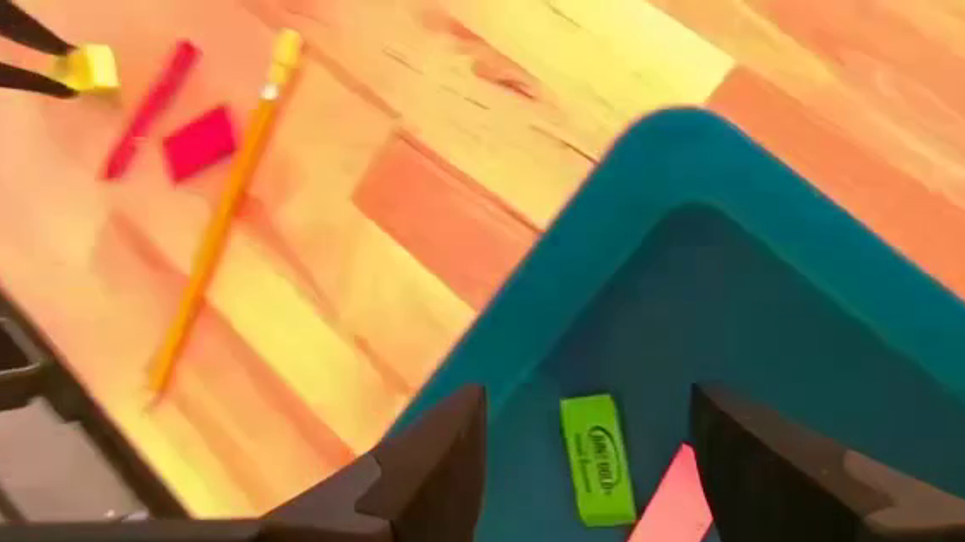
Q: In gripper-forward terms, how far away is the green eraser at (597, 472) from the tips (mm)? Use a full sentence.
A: To be level with the green eraser at (597, 472), the gripper must still advance 73 millimetres.
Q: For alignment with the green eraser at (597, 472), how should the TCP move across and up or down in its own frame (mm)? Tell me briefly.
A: Go 10 millimetres to the right and 71 millimetres down.
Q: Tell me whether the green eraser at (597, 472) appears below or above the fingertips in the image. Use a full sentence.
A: In the image, the green eraser at (597, 472) is below the fingertips.
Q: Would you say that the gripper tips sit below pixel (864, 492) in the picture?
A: No.
